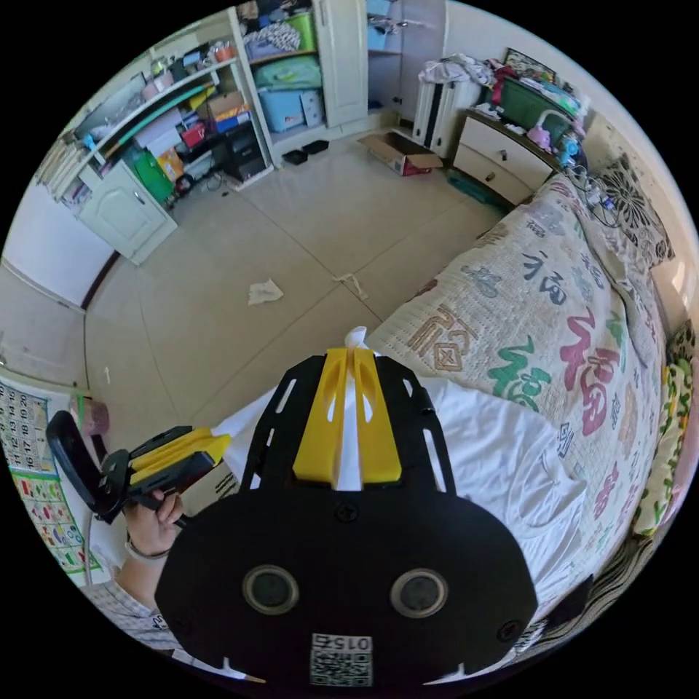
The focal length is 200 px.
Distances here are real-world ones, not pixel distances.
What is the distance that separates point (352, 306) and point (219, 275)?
0.651m

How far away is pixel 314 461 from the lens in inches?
2.43

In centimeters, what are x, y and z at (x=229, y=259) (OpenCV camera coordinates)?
(-58.1, -45.7, 82.2)

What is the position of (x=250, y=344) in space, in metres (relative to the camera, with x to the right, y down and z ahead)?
(-0.387, -0.042, 0.739)

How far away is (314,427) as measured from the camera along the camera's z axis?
7.3 cm

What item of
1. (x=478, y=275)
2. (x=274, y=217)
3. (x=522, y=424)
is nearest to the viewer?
(x=522, y=424)

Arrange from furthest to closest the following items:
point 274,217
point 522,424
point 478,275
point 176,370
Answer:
point 274,217
point 176,370
point 478,275
point 522,424

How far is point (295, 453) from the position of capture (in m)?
0.064

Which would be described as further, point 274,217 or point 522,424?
point 274,217

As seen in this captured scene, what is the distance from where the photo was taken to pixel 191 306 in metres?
0.779

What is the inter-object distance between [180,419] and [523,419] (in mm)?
1090

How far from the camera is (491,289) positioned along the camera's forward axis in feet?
0.820

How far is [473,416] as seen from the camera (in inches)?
7.77

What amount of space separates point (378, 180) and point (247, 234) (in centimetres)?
78.6

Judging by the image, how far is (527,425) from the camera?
0.180 meters

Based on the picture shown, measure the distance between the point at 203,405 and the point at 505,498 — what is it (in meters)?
0.949

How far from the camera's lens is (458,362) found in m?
0.223

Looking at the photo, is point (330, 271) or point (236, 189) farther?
point (236, 189)

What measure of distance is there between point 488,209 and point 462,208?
0.655 feet

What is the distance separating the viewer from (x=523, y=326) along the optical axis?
0.224 meters

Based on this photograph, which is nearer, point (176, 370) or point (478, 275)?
point (478, 275)

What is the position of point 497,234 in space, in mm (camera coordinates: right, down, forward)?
(287, -234, 297)

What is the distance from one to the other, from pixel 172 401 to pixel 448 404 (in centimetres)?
103.6
